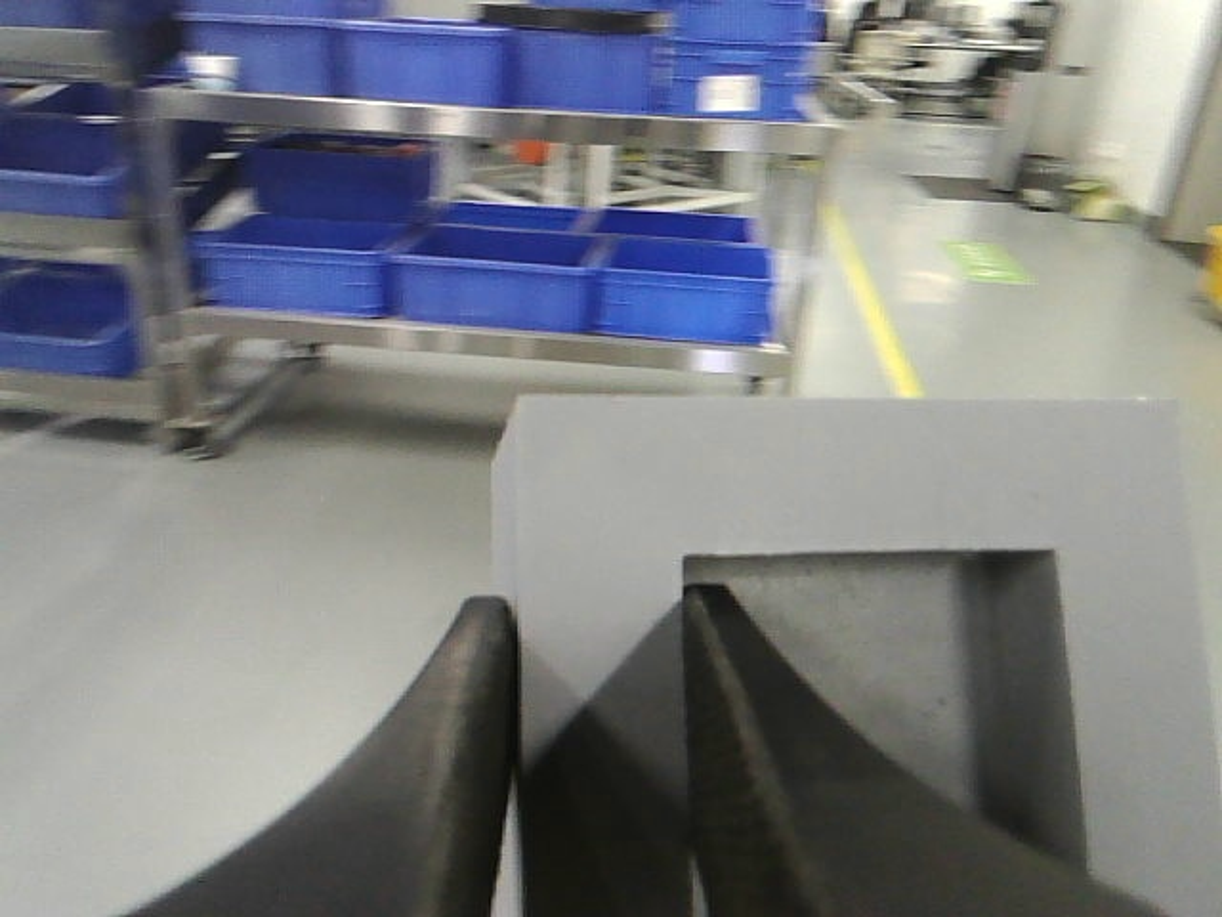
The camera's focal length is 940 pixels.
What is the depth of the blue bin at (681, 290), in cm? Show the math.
Real size ≈ 38.1 cm
Edges: (602, 285), (770, 296)
Size in the image = √((770 − 602)² + (296 − 285)²) = 168 px
Distance from the camera = focal length × real size / size in the image = 940 × 38.1 / 168 = 213.2 cm
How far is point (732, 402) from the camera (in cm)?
13.3
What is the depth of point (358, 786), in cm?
7.7
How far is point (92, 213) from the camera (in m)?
2.198
